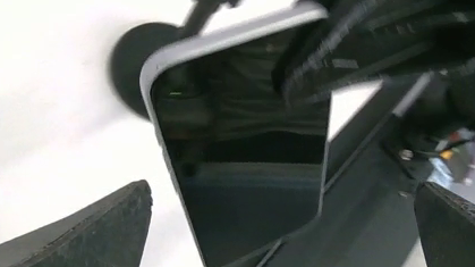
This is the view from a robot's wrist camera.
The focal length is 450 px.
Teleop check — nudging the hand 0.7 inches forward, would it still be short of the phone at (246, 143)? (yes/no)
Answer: yes
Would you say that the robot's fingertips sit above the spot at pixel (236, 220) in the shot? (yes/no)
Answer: yes
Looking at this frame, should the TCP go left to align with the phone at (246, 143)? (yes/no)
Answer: yes
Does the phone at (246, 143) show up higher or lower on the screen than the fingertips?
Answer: higher
